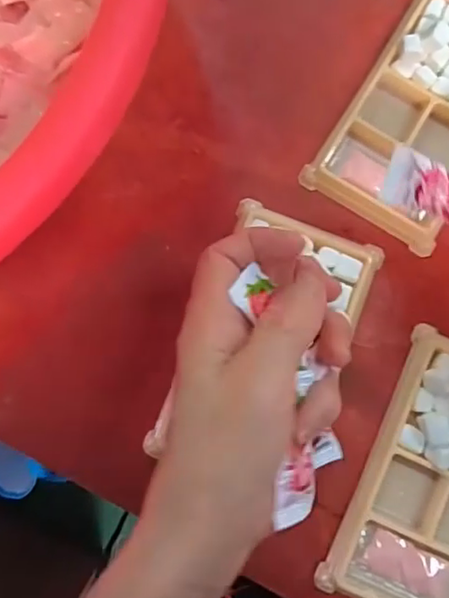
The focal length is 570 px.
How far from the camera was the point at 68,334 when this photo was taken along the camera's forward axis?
0.306 m

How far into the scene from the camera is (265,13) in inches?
12.37

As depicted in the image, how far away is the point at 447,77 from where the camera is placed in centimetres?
29.7

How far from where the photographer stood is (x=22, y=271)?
12.10 inches

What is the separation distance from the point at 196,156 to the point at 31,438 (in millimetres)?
169

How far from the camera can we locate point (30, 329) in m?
0.306

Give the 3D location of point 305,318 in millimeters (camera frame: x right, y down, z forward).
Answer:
(30, 7, 210)

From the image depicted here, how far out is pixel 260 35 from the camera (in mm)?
314

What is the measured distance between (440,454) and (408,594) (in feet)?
0.229

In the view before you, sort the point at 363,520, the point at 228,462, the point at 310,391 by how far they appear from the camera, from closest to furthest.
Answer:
1. the point at 228,462
2. the point at 310,391
3. the point at 363,520

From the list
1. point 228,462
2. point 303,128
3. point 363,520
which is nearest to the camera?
point 228,462

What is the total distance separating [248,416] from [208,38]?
0.726 ft

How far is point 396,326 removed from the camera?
0.981 feet

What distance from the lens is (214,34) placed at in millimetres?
314

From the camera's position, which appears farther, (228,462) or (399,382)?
(399,382)

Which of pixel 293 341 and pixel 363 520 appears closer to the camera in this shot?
pixel 293 341

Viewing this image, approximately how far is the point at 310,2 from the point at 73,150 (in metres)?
0.202

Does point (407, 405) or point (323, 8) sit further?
point (323, 8)

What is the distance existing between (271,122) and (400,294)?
118mm

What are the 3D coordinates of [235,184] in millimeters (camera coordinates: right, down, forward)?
(6, -62, 306)

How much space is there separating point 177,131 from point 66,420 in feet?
0.534

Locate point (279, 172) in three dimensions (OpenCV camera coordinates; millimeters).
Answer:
(30, -69, 305)

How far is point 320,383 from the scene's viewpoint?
0.764ft
